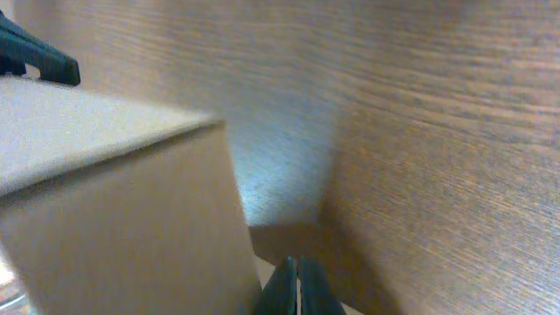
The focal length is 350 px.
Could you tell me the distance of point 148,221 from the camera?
7.1 cm

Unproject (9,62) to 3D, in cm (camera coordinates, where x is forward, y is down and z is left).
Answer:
(22.3, -5.9, 16.7)

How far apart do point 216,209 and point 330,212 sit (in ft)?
0.51

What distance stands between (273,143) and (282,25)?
0.272 feet

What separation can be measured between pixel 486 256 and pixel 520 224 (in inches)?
0.92

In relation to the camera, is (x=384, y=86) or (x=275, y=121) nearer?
(x=384, y=86)

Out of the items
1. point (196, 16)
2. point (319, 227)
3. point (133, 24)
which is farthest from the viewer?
point (133, 24)

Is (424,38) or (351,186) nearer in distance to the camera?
(424,38)

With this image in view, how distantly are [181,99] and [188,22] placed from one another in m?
0.07

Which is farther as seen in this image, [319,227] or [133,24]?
[133,24]

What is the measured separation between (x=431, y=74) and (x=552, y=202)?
79 mm

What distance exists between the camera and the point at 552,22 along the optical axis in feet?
0.44

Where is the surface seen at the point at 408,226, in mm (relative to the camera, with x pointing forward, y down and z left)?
(192, 38, -71)

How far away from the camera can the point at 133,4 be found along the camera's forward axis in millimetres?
384

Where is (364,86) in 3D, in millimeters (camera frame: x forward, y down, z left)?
(199, -41, -49)

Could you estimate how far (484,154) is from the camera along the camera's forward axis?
0.16 metres

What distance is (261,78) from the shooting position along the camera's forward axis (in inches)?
10.15

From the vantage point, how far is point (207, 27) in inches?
11.64

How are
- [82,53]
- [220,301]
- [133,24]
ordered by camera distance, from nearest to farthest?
[220,301]
[133,24]
[82,53]

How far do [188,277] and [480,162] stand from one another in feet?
0.47

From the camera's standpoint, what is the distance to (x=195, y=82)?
1.045ft

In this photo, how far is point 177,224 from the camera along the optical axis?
3.00 inches

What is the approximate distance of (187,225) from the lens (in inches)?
3.09
